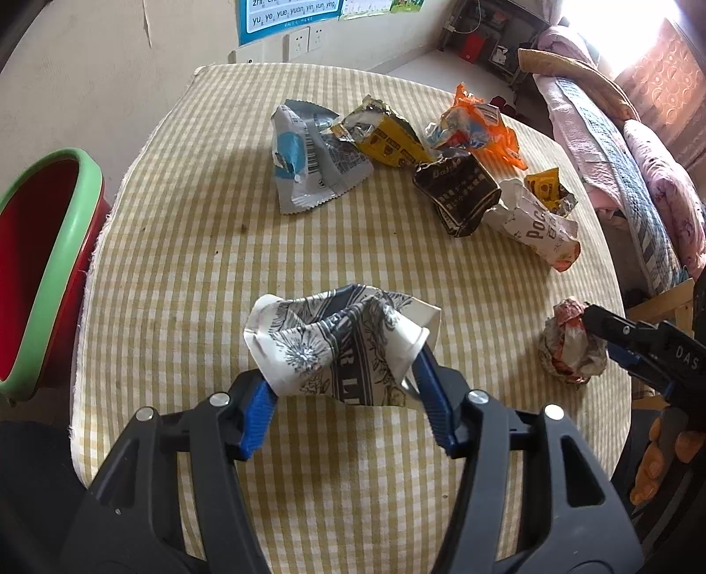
- Along the viewing direction, how far away is point (447, 471)? Tell me briefly.
- Approximately 4.9 inches.
- Range to point (261, 169)? Tell me briefly.
- About 7.1 inches from the camera.
- From the viewpoint of this shot, is point (501, 313) under 4.9 inches away? Reply YES or NO.
- NO
- Could you estimate how far point (258, 268) is from the camera? Tell me briefly.
- Maybe 6.0 inches.
- Between point (207, 180) and point (170, 326), which is at greater depth? Answer in a sentence.
- Point (207, 180) is further away.
- depth from camera for point (177, 103)
Answer in a sentence.
- I'd say 7.9 inches.
